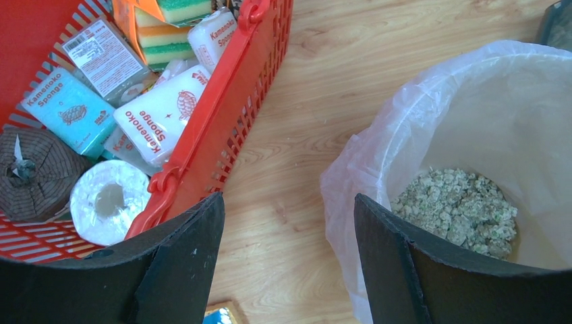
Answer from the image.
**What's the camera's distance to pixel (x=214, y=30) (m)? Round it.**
0.33 m or so.

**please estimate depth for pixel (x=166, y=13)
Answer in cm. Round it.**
Around 33 cm.

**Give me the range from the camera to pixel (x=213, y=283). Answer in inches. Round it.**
Pixel (x=213, y=283) sits about 17 in away.

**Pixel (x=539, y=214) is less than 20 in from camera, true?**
Yes

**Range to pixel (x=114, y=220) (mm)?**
It's roughly 333 mm from the lens.

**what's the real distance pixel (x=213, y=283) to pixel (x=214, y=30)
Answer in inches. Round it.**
I get 13 in.

